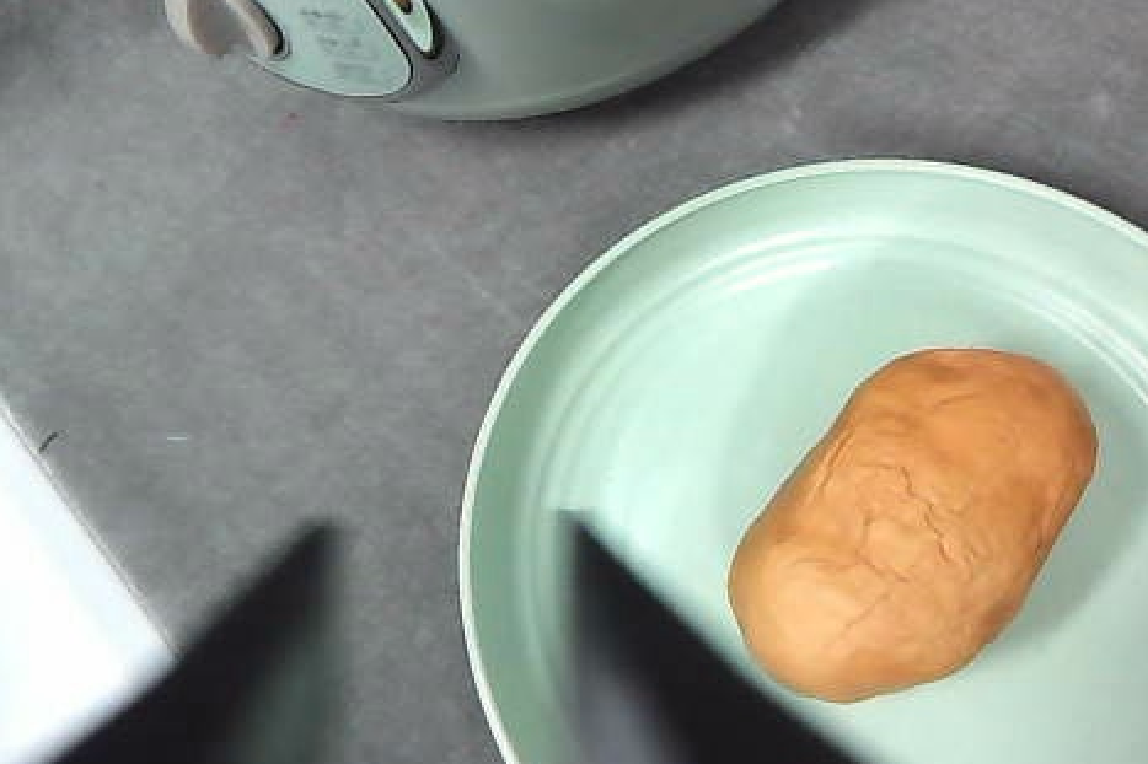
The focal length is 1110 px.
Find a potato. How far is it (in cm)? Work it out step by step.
Pixel: (900, 546)
Edge pixels: (791, 687), (1043, 363)
Apparent span = √((1043 − 791)² + (687 − 363)²) = 410 px
Actual span ≈ 8.8 cm
Depth = focal length × actual span ÷ apparent span = 1110 × 8.8 ÷ 410 = 23.8 cm
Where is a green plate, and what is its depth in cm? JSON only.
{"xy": [664, 394], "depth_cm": 30.8}
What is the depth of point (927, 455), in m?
0.233
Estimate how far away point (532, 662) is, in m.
0.297
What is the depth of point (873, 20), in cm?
33.1
